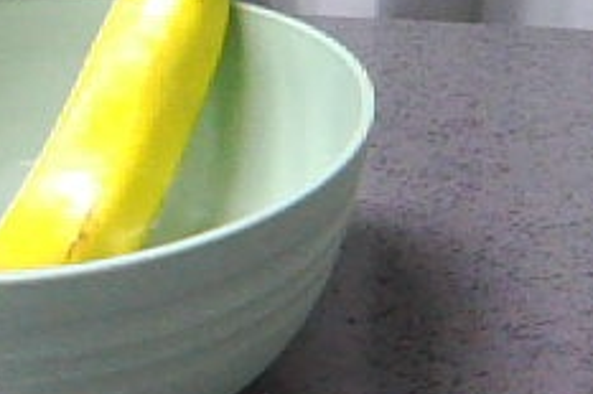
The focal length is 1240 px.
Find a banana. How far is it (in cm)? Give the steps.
Pixel: (87, 204)
Edge pixels: (71, 92), (182, 153)
Span in the image = √((182 - 71)² + (153 - 92)²) = 127 px
Actual span ≈ 4.0 cm
Distance from the camera = focal length × actual span / span in the image = 1240 × 4.0 / 127 = 39.1 cm
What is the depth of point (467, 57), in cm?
63.0
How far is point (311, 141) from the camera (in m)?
0.394
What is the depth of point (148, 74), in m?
0.393
